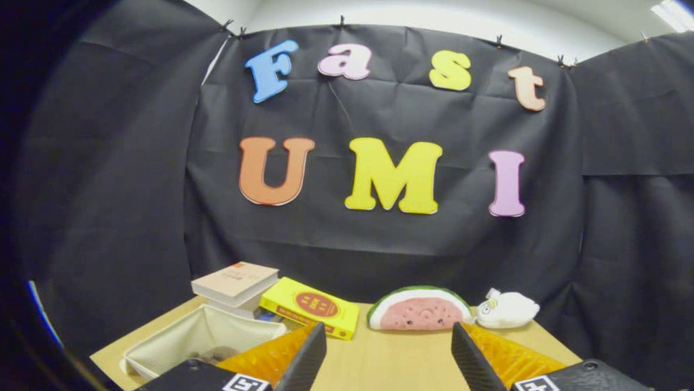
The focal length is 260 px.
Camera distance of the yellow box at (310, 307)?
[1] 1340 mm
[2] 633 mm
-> [2] 633 mm
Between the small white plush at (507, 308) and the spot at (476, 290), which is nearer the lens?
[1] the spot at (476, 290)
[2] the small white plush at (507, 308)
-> [2] the small white plush at (507, 308)
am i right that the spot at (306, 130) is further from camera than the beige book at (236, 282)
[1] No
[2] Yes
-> [2] Yes
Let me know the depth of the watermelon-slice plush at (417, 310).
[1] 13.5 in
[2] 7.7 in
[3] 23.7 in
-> [3] 23.7 in
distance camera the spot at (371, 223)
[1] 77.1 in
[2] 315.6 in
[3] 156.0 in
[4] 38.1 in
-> [4] 38.1 in
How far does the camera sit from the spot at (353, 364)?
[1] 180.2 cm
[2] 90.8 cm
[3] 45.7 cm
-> [3] 45.7 cm
